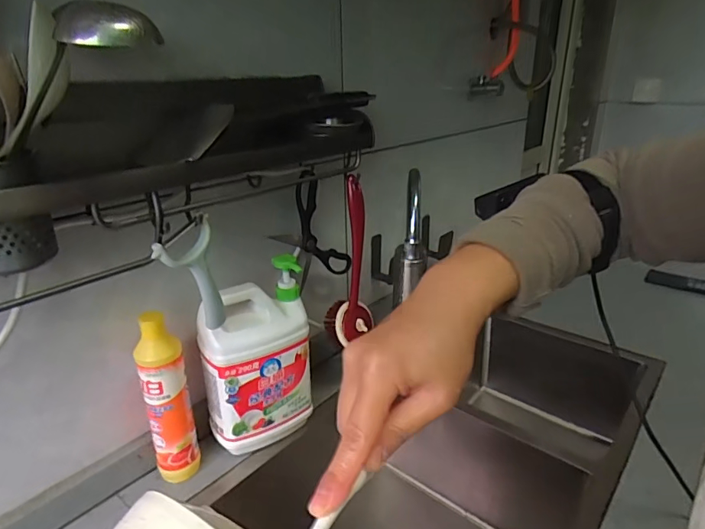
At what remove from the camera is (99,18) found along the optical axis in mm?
291

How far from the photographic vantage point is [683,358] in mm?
851

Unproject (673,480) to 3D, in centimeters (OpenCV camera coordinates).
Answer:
(41.2, 27.8, 60.1)

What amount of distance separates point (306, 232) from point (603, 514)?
1.762 ft

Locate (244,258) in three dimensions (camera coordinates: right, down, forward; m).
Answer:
(-0.169, -0.009, 0.729)

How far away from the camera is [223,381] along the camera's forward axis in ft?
1.97

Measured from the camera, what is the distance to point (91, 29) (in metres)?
0.29

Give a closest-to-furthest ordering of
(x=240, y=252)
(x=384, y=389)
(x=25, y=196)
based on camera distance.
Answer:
(x=384, y=389), (x=25, y=196), (x=240, y=252)

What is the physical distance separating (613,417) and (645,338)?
0.20 m

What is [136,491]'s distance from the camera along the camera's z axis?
612 millimetres

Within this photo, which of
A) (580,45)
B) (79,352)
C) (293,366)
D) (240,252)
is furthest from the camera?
(580,45)

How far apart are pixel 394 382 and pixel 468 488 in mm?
652

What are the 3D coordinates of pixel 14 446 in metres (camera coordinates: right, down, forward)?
(-0.373, 0.200, 0.515)

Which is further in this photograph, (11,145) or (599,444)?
(599,444)

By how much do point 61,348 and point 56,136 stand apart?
0.23 meters

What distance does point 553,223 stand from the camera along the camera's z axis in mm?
328

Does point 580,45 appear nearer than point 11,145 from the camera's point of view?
No

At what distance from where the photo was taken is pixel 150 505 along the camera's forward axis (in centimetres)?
25.7

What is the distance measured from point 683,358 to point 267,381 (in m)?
0.75

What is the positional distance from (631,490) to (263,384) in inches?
19.32

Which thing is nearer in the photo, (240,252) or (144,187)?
(144,187)

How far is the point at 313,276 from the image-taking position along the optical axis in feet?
2.71

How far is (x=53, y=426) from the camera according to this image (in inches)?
21.28
